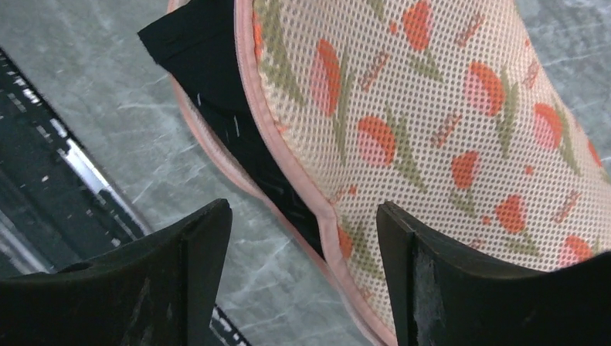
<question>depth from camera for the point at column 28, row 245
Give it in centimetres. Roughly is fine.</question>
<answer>about 20 centimetres</answer>
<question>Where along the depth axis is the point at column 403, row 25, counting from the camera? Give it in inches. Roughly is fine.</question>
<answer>about 6 inches</answer>
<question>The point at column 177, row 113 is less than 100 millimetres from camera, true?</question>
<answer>no</answer>
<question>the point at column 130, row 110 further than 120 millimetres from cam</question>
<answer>yes</answer>
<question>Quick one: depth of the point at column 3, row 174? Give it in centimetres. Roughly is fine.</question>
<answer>about 20 centimetres</answer>
